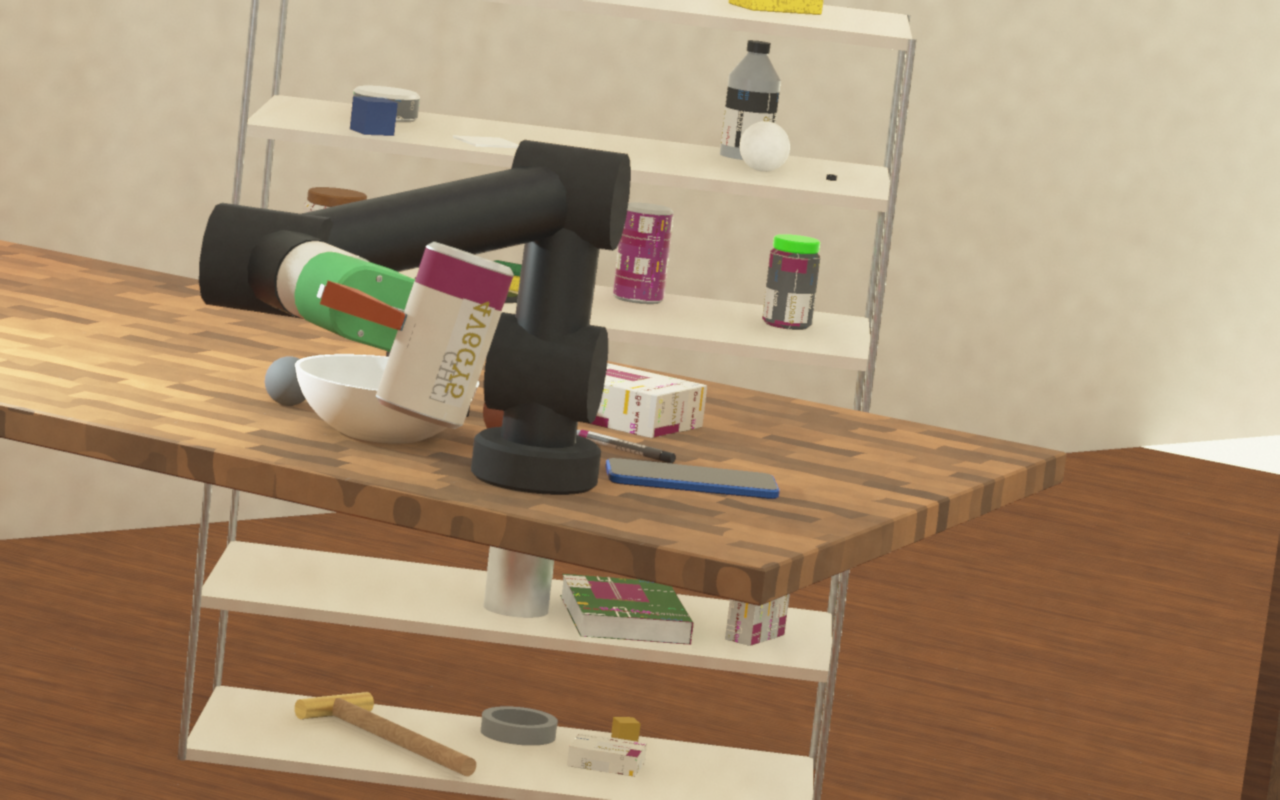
Work out how far the pen at 628,446 is from the camera's viewpoint. (in meters) Just the number.
3.64
Estimate how far from the lens the phone at 692,478 is. (in meters) Just the number.
3.52
Depth comparison between the can at 444,336 and the ball at 284,382: which is farther?
ball
Out of the spot at 589,95 and the spot at 572,391, which is closer in?
spot at 572,391
How far away from the viewer does the spot at 488,418 sit? (in meters) Just the number.
3.60
Compute the depth of the spot at 676,323 in camera coordinates. (in meters) Just the number.
5.31
Tell me how far into the scene the spot at 533,208 sits, measured from the camera. (in meters) Just the number.
3.39
